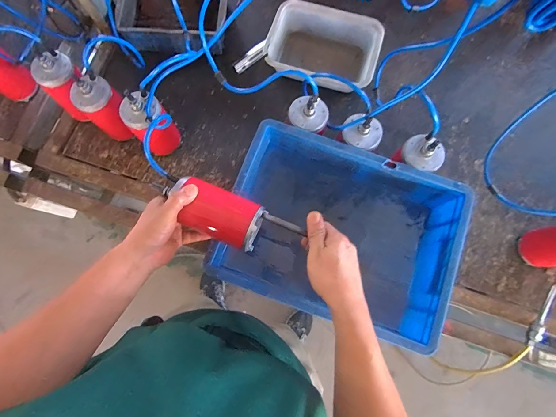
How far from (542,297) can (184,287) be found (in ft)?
3.688

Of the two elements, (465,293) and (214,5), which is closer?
(465,293)

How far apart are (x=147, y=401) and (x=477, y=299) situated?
640 millimetres

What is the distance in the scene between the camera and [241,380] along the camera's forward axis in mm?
301

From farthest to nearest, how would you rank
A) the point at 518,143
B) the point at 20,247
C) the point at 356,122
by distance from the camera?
the point at 20,247, the point at 518,143, the point at 356,122

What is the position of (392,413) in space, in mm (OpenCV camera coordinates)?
(128, 229, 344)

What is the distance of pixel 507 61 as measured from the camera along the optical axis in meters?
0.742

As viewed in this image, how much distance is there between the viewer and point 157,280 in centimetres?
117.5

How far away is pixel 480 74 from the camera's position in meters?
0.734

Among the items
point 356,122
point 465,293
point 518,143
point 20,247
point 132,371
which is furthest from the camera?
point 20,247

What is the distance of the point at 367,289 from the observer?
68.5 cm

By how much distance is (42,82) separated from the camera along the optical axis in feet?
1.936

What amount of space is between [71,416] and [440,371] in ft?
4.862

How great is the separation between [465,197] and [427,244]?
11.7 cm

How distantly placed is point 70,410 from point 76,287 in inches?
8.22

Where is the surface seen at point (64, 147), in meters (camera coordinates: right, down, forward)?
(-0.486, -0.139, 0.700)

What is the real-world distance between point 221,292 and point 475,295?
981 mm

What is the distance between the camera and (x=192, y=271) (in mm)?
1417

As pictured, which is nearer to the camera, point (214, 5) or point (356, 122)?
point (356, 122)

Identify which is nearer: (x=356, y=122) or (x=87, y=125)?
(x=356, y=122)

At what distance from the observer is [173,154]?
70.2 cm

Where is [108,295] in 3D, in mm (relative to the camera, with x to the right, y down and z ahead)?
(-226, 116, 411)

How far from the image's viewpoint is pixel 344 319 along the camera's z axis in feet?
1.243
